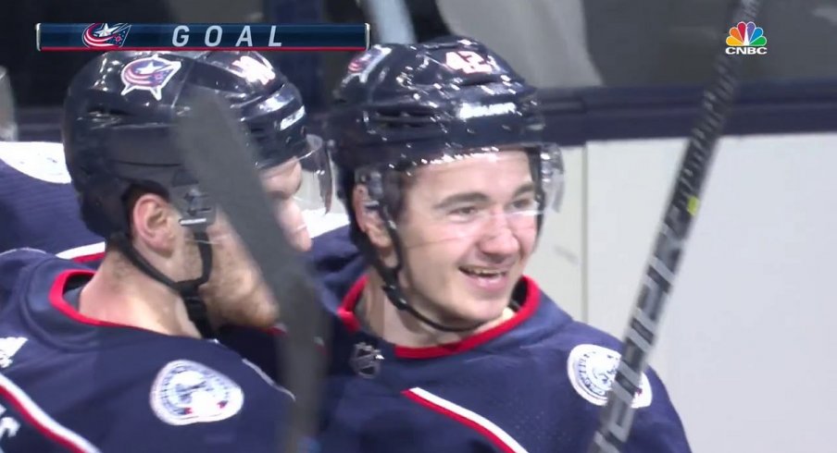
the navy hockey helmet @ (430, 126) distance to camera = 2.44 metres
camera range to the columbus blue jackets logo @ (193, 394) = 2.34 metres
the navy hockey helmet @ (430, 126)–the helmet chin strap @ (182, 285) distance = 0.34 metres
